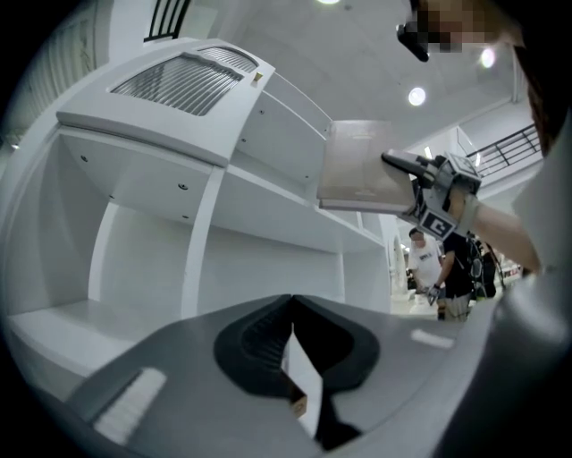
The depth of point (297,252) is 22.4 in.
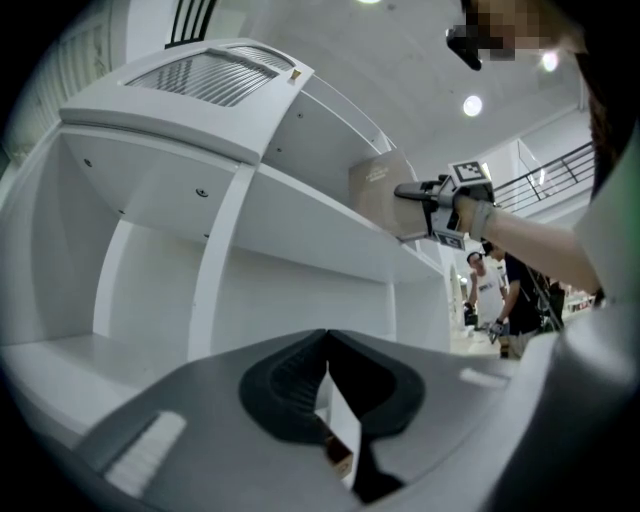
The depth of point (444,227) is 8.7 in.
